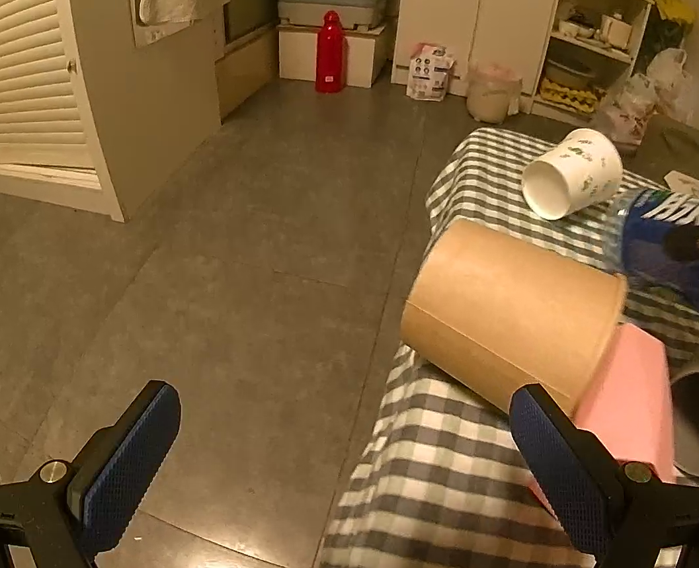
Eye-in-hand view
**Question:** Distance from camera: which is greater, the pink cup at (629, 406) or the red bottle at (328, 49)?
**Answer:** the red bottle

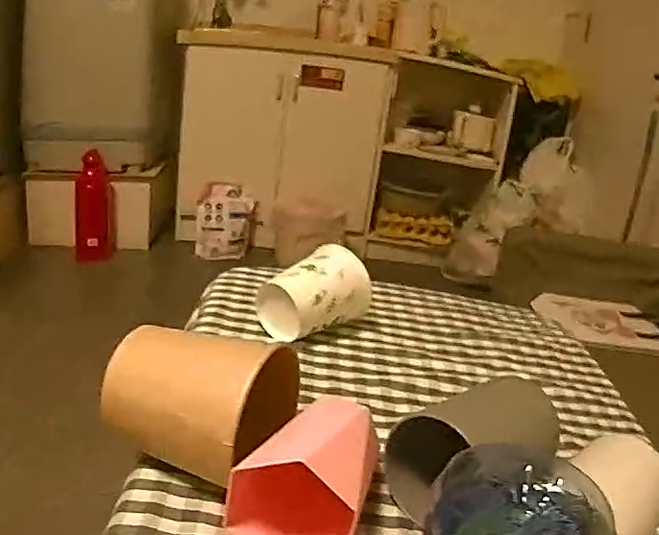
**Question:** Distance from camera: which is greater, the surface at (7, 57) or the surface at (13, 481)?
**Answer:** the surface at (7, 57)

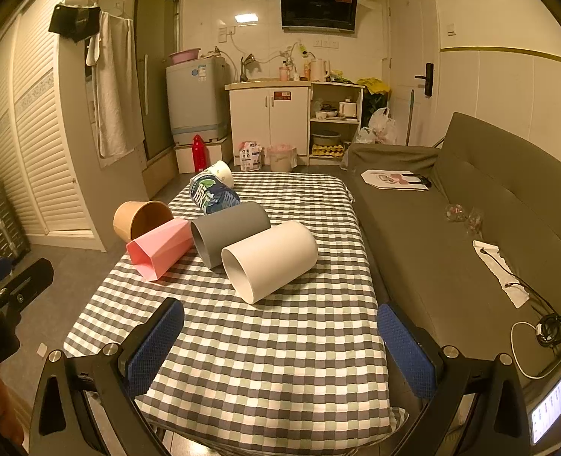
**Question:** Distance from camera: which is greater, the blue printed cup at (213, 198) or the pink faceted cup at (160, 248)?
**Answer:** the blue printed cup

